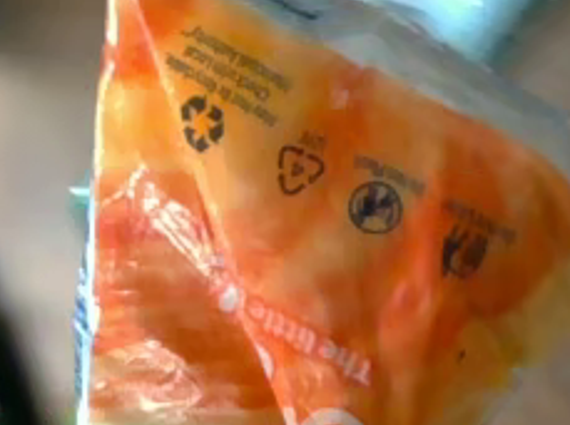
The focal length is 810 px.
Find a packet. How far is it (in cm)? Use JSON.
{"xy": [354, 205], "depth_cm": 8.1}
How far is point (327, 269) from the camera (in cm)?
8.1
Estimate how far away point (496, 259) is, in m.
0.082
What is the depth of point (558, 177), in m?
0.085
